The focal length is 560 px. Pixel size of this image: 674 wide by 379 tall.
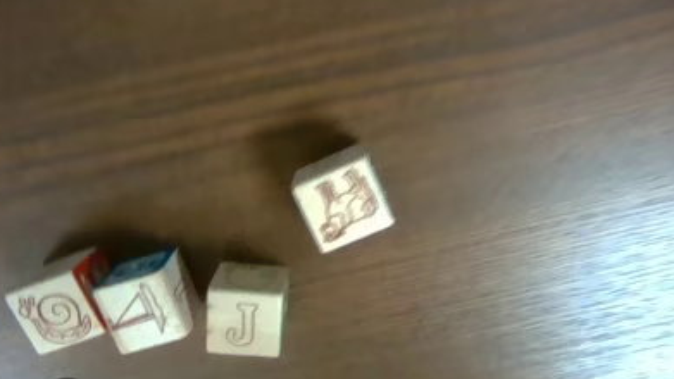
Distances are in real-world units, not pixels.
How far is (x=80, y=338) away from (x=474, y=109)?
188 millimetres

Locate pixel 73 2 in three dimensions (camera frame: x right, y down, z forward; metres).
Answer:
(-0.103, -0.073, 0.224)

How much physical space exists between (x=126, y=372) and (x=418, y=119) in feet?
0.594

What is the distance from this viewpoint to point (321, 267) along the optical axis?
0.830 feet

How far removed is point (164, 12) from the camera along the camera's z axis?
22.5 cm

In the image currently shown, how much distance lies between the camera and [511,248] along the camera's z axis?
251 millimetres

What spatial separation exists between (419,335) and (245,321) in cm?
8.5

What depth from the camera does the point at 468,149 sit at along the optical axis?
0.239m

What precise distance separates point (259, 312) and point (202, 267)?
4.3cm

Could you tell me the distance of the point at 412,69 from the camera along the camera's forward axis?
23.0cm

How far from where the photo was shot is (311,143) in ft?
0.781

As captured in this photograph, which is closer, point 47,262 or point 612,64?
point 612,64

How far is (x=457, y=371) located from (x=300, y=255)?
0.096 m

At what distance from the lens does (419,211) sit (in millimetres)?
246

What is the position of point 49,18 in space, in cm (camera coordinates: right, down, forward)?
(-11.3, -6.7, 22.5)

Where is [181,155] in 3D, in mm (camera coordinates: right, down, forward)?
(-65, -14, 239)

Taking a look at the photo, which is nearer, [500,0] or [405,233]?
[500,0]

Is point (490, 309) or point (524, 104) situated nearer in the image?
point (524, 104)

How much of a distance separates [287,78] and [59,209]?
4.51 inches

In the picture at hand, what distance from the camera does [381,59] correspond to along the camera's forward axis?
0.229m

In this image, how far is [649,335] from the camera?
263 millimetres
